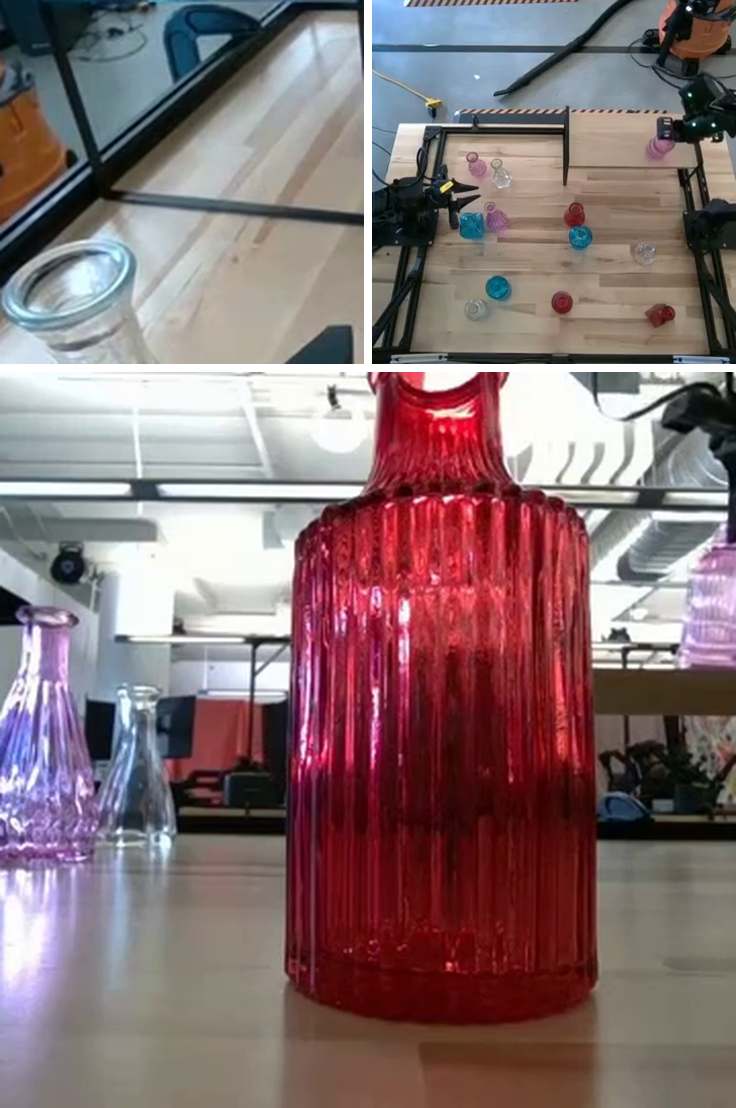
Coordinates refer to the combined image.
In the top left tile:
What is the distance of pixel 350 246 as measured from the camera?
385mm

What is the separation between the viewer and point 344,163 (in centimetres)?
46.9

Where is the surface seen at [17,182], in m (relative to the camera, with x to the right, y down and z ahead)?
(-0.429, 0.006, 2.035)

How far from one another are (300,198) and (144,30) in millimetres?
3451

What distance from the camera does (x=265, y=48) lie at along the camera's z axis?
70.3 centimetres

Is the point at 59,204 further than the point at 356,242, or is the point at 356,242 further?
the point at 59,204

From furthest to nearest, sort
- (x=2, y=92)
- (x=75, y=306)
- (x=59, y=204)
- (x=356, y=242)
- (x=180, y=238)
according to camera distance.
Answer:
1. (x=2, y=92)
2. (x=59, y=204)
3. (x=180, y=238)
4. (x=356, y=242)
5. (x=75, y=306)

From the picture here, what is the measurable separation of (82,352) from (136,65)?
127.91 inches

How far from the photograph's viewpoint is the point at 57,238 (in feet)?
1.548

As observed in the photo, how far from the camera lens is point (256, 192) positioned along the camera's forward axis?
462 mm

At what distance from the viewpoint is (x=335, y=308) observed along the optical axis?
0.342 m

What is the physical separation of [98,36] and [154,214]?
349.2 centimetres

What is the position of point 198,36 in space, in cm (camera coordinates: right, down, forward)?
(2.1, -14.6, 71.4)

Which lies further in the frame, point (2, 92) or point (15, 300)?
point (2, 92)

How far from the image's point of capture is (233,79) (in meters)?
0.647

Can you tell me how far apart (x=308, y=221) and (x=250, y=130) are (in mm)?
148

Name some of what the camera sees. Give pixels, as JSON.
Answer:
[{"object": "clear vase", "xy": [88, 329]}]

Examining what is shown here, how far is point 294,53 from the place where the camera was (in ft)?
2.217
